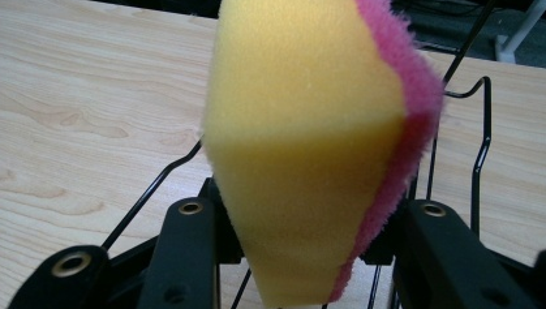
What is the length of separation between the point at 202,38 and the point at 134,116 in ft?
0.395

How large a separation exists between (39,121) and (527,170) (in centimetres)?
37.7

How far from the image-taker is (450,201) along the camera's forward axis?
0.182 metres

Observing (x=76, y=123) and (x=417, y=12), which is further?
(x=417, y=12)

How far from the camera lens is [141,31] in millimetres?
315

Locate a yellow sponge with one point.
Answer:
[302,147]

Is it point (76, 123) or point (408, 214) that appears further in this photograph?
point (76, 123)

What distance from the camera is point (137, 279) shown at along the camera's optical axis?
0.210 feet

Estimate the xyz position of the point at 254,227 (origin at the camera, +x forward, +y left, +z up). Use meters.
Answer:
(0.057, 0.004, -0.015)

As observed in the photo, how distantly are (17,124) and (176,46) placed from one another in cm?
15.6

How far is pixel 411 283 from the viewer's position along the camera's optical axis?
0.068 metres

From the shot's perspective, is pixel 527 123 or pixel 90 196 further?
pixel 527 123

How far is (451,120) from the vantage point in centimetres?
22.2

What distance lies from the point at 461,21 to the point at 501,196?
167.2cm

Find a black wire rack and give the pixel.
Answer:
[481, 147]

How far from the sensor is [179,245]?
0.197 ft

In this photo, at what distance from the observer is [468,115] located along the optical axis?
0.735ft

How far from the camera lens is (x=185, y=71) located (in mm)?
271

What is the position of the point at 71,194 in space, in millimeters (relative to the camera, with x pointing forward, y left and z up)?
(195, 140, -28)
